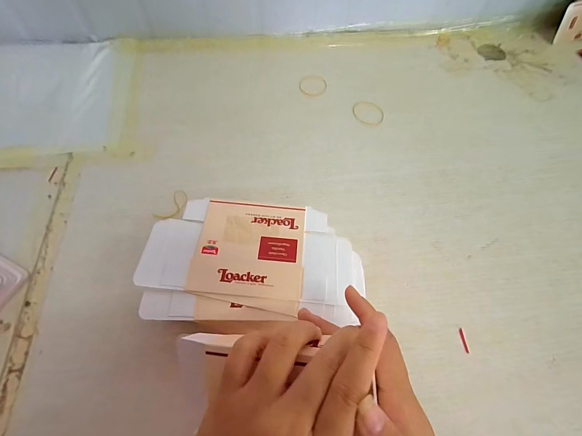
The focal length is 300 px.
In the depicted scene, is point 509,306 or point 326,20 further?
point 326,20

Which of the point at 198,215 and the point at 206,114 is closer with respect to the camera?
the point at 198,215

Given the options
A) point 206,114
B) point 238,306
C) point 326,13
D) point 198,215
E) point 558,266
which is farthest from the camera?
point 326,13

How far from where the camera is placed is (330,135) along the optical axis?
447 millimetres

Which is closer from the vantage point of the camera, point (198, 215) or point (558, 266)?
point (198, 215)

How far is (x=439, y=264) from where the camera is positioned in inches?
13.89

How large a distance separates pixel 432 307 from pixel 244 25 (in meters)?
0.56

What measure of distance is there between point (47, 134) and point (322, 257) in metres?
0.43

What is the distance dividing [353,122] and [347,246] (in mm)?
247

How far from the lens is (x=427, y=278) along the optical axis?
0.34m

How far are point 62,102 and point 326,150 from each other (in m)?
0.41

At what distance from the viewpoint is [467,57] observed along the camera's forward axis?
22.10 inches

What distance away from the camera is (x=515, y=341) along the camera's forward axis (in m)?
0.31

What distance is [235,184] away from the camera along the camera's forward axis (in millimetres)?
400

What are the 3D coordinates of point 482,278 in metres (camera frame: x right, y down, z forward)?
(0.223, 0.070, 0.346)

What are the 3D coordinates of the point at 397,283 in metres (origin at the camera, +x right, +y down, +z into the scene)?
(0.121, 0.075, 0.339)

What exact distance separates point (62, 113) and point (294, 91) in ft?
1.17

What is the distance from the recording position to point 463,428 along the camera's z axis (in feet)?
0.90

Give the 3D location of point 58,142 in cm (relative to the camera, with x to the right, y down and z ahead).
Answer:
(-32.5, -10.6, 41.5)

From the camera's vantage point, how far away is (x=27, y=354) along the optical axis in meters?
0.29

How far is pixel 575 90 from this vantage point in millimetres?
526

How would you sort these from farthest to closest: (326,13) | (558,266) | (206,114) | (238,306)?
(326,13) → (206,114) → (558,266) → (238,306)

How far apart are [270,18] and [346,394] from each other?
606 millimetres
